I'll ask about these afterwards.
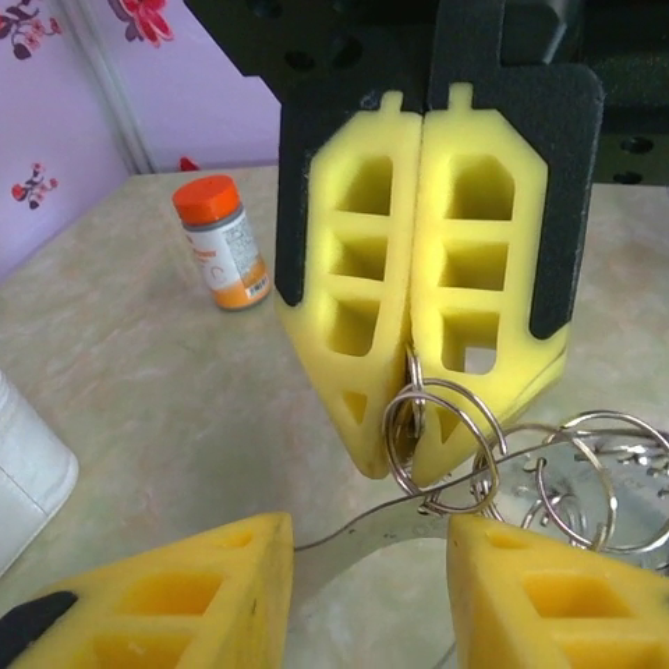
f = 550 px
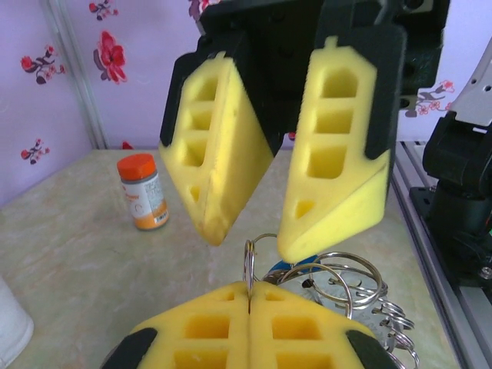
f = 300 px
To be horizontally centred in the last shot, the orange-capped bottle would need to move right.
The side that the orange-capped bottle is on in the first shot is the left.
